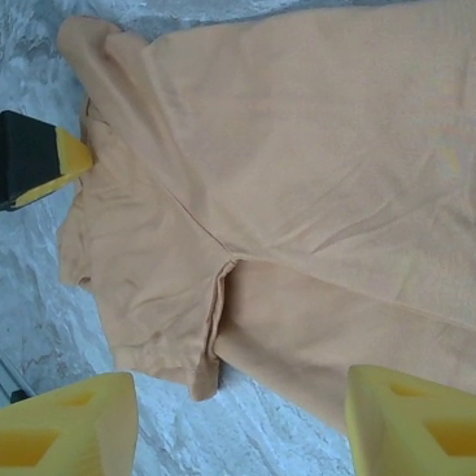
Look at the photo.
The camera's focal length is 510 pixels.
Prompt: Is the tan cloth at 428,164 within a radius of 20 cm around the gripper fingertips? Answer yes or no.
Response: yes

